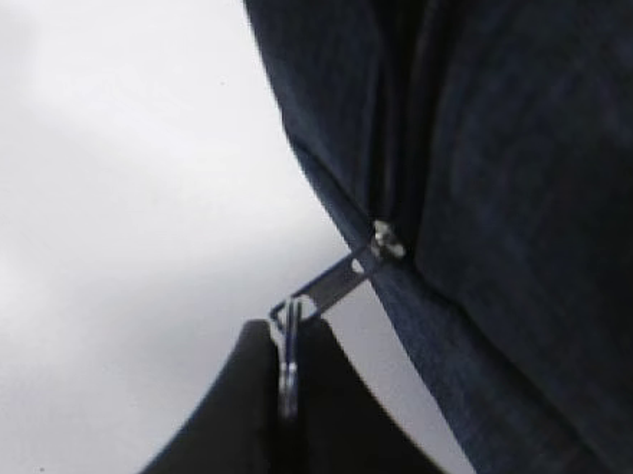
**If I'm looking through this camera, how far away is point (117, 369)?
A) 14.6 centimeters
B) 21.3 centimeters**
B)

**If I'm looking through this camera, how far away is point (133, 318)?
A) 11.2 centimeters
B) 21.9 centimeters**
B)

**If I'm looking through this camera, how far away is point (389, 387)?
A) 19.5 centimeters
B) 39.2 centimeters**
A)

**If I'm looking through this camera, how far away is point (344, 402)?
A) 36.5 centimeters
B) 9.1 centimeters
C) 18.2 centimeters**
B)

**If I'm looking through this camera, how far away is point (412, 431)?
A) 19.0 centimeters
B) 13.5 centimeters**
A)

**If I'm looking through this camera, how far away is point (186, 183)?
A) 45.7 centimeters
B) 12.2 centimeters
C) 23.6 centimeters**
C)

